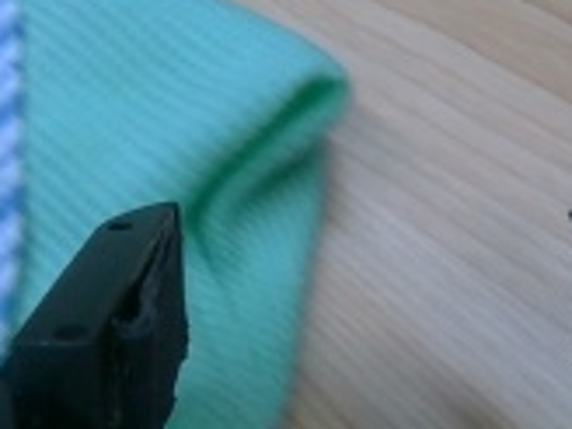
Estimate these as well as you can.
3D dist the surface at (x=423, y=371) to the surface at (x=427, y=381) ... 0.2 centimeters
3D dist the surface at (x=200, y=43) to the surface at (x=134, y=29) ... 1.3 centimeters
3D dist the surface at (x=312, y=374) to the surface at (x=545, y=385) ... 3.9 centimeters
the surface at (x=200, y=43) depth value ... 13.7 centimeters
the surface at (x=479, y=102) depth value ... 15.5 centimeters
the surface at (x=312, y=374) observed depth ... 12.9 centimeters
